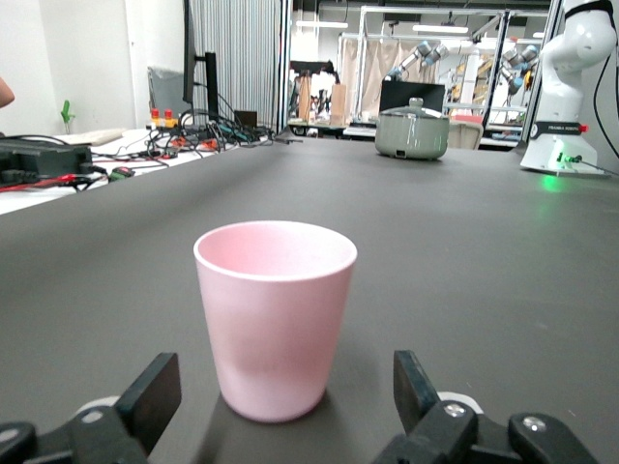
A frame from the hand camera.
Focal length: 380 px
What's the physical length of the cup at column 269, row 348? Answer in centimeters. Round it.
10 centimeters

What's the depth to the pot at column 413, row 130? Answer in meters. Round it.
1.20 meters

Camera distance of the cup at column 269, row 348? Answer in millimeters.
158 millimeters

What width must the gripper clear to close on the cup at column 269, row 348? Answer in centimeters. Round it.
6 centimeters

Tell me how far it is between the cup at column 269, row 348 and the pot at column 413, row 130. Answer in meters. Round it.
1.16 meters

